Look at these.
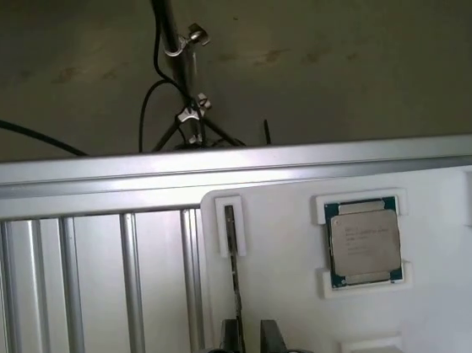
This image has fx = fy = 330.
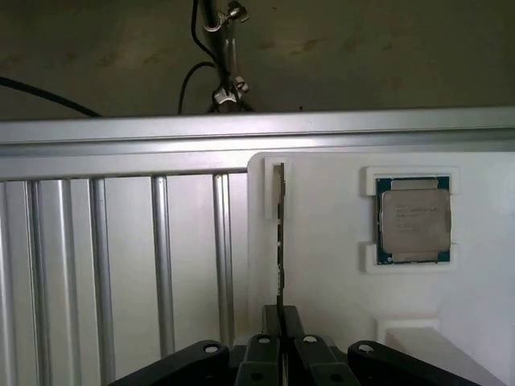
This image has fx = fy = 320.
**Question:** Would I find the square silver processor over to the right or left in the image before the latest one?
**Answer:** Right

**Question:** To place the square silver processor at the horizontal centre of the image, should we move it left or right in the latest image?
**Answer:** Left

